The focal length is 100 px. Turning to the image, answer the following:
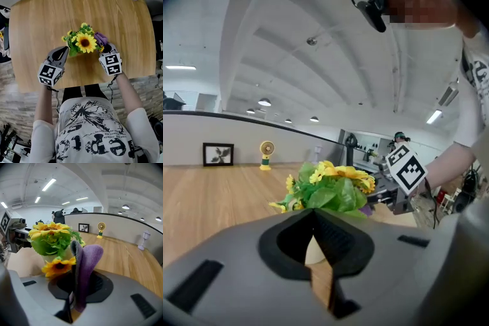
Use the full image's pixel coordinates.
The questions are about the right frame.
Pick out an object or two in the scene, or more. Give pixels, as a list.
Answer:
- pale pot [313, 252]

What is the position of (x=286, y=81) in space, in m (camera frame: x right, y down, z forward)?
(-1.581, -3.555, 3.169)

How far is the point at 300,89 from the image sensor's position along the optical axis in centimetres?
381.1

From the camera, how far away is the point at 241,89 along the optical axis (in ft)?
9.770

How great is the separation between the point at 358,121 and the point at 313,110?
3.004 m

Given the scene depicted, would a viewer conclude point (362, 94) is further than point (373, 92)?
Yes

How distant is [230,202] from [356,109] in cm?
616.7

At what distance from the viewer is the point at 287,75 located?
2808 millimetres

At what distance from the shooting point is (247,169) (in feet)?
1.219

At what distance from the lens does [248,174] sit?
33.3 centimetres

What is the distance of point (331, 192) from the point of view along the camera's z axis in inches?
4.85

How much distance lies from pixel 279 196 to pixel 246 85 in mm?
5695

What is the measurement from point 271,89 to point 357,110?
4.769 m

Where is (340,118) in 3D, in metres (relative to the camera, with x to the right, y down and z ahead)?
(0.953, -2.710, 5.523)

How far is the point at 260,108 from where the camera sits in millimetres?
4684

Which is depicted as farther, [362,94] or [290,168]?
[362,94]

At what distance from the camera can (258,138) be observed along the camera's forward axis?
18.01 inches
